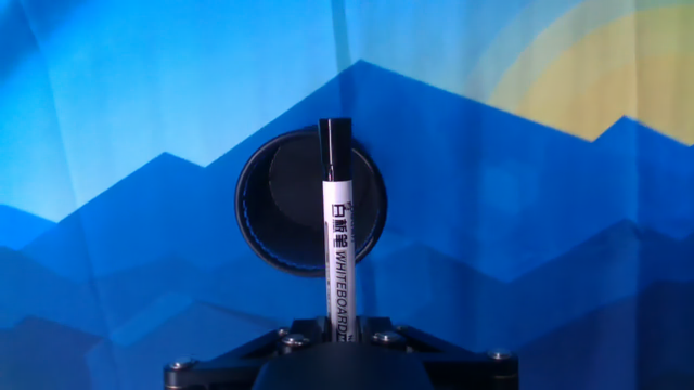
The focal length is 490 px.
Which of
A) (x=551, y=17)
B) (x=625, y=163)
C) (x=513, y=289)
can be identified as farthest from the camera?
(x=513, y=289)

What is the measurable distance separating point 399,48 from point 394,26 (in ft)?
0.05

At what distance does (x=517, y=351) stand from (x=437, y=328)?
2.76 inches

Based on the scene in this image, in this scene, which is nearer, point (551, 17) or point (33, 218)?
point (551, 17)

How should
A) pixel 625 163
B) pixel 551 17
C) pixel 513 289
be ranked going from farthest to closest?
1. pixel 513 289
2. pixel 625 163
3. pixel 551 17

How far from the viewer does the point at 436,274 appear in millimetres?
394

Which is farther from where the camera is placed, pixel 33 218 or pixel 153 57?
pixel 33 218

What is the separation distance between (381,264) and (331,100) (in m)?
0.14

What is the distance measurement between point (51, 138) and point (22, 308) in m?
0.15

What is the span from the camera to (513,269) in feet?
1.29

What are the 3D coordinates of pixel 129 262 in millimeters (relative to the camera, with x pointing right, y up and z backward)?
(-178, -58, -396)

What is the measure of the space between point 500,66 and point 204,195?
0.795 ft

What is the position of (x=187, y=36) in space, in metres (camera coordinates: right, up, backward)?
(-0.117, 0.111, -0.352)

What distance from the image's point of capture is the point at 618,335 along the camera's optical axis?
40.4cm

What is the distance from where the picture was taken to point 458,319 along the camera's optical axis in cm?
40.3

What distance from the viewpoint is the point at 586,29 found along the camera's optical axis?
34.9cm

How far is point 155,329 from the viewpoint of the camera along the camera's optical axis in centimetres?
41.0

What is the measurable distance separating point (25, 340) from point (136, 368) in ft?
0.31

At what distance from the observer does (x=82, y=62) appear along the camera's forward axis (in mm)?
357

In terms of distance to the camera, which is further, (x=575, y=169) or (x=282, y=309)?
(x=282, y=309)

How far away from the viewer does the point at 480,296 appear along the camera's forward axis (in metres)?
0.40

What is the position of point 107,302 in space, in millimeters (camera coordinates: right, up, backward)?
(-199, -92, -405)

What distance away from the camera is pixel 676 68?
354 mm
